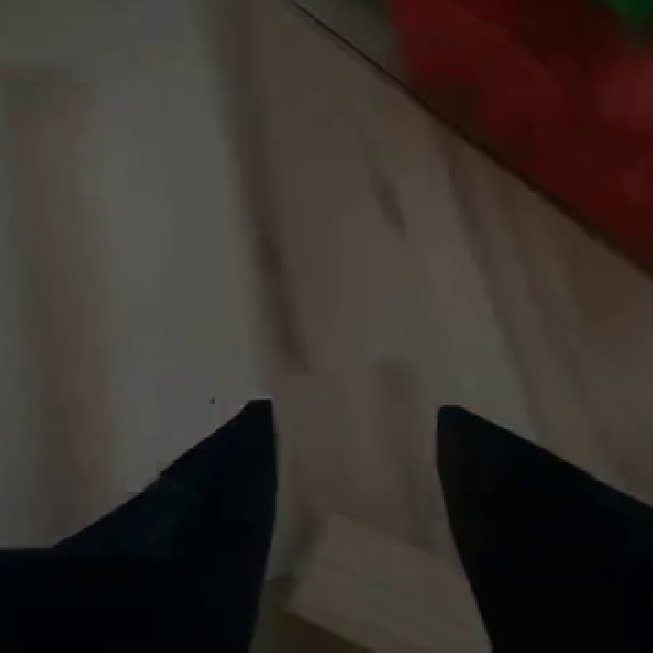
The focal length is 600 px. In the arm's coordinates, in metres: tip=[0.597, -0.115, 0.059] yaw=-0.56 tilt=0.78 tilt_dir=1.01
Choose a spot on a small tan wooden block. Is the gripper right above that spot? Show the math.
Small tan wooden block: pixel (369, 554)
Spot straight below the gripper: (344, 482)
Offset right in the picture ≈ 0.006 m
Offset up in the picture ≈ -0.020 m
Picture right, in the arm's axes = (cos(yaw), sin(yaw)) = (cos(-0.56), sin(-0.56)) = (0.847, -0.531)
Picture up, in the arm's axes = (-sin(yaw), cos(yaw)) = (0.531, 0.847)
Move = offset right · picture right + offset up · picture up = 0.006 · (0.847, -0.531) + (-0.020) · (0.531, 0.847) = (-0.006, -0.020) m
Target = tip + move = (0.597, -0.115) + (-0.006, -0.020) = (0.591, -0.135) m
Length of the move = √((-0.006)² + (-0.020)²) = 0.021 m
Lined up (within 0.02 m)? 0.021 ≥ 0.02, so no
